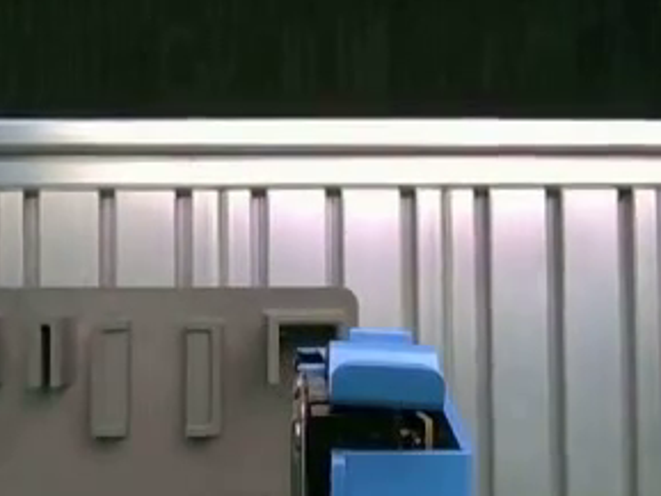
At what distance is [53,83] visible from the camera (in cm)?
128.5

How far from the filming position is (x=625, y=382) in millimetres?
489

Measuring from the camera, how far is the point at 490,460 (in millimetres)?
482

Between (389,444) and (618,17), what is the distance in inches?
53.08

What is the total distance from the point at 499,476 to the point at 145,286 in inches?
8.36

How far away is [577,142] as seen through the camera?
0.493 m

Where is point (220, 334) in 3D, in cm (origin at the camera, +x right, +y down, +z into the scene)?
(-5.6, 4.4, 45.9)

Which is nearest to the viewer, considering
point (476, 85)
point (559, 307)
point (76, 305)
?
point (76, 305)

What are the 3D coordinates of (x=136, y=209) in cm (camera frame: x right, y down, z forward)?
(-10.2, -2.0, 47.4)

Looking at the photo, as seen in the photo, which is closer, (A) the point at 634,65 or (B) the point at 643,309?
(B) the point at 643,309

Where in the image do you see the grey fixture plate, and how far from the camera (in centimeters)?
(120, 478), 45.5 centimeters

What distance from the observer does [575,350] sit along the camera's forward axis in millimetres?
487

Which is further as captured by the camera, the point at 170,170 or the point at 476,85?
the point at 476,85

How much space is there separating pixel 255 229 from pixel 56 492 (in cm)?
16.9

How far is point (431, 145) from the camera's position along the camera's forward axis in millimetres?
488

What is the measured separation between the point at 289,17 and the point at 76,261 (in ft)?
2.998

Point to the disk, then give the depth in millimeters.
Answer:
[373,488], 119 millimeters

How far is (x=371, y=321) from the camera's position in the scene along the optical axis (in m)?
0.480

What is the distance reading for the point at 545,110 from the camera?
133.9cm
